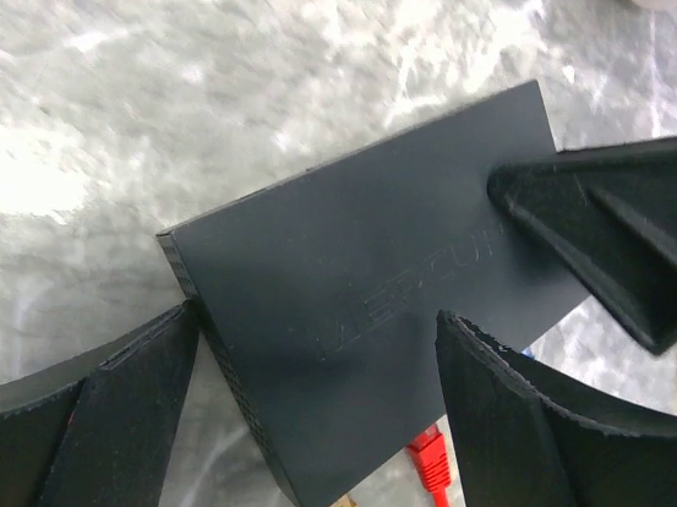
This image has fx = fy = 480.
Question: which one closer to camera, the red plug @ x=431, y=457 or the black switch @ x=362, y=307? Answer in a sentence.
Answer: Out of the red plug @ x=431, y=457 and the black switch @ x=362, y=307, closest to the camera is the black switch.

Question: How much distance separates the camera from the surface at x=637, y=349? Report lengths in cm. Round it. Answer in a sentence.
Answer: The z-distance from the camera to the surface at x=637, y=349 is 29 centimeters.

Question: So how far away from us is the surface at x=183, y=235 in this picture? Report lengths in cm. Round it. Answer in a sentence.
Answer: The surface at x=183, y=235 is at a depth of 13 centimeters.

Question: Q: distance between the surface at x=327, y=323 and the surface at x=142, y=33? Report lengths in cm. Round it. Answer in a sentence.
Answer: The segment joining the surface at x=327, y=323 and the surface at x=142, y=33 has a length of 11 centimeters.

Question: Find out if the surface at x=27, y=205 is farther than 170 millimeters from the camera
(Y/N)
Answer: N.

